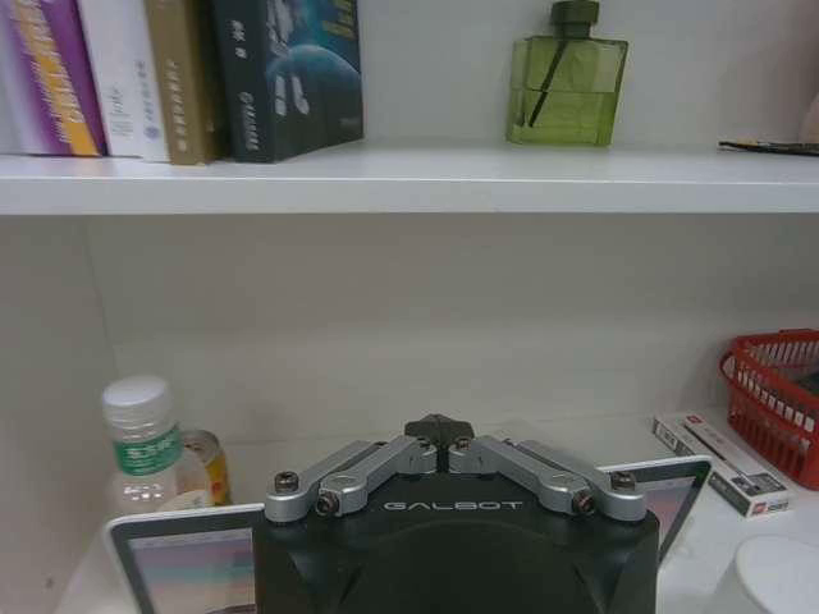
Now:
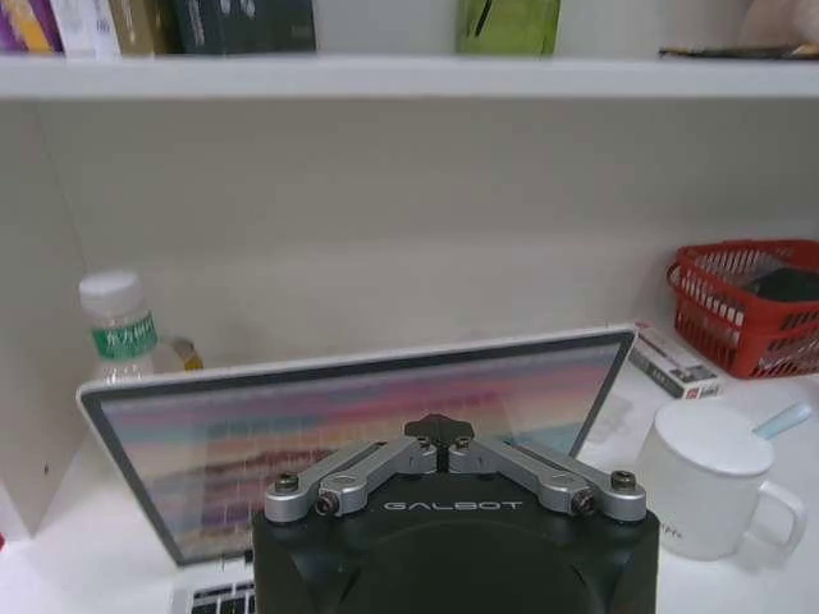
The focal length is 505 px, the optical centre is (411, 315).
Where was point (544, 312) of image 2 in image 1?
[587, 402]
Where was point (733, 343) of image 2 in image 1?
[802, 450]
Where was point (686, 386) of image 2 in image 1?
[752, 500]
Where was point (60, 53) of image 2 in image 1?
[107, 158]
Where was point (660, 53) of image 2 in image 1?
[721, 144]
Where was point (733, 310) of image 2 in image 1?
[802, 414]
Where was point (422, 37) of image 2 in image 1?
[471, 126]
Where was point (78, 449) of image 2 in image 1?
[84, 556]
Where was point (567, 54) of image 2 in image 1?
[619, 143]
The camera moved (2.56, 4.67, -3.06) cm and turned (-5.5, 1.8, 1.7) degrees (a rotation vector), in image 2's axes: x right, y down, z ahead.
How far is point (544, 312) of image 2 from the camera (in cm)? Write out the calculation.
Match in image 1: (587, 402)
Lens distortion: small
Corrected for the turn = (587, 402) rotated by (5.5, -1.8, -1.7) degrees = (569, 347)
Parallax in y = 347 − 312 = 35 px
Pixels from centre = 347 − 315 = 32 px
Depth = (focal length × move down − pixels from centre × move ahead) / parallax = (505 × 4.67 − 32 × (-3.06)) / 35 = (2358.35 − (-97.92)) / 35 = 2456.27 / 35 = 70.2 cm
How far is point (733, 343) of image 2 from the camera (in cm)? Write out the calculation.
Match in image 1: (802, 450)
Lens distortion: small
Corrected for the turn = (802, 450) rotated by (5.5, -1.8, -1.7) degrees = (773, 386)
Parallax in y = 386 − 343 = 43 px
Pixels from centre = 386 − 315 = 71 px
Depth = (focal length × move down − pixels from centre × move ahead) / parallax = (505 × 4.67 − 71 × (-3.06)) / 43 = (2358.35 − (-217.26)) / 43 = 2575.61 / 43 = 59.9 cm
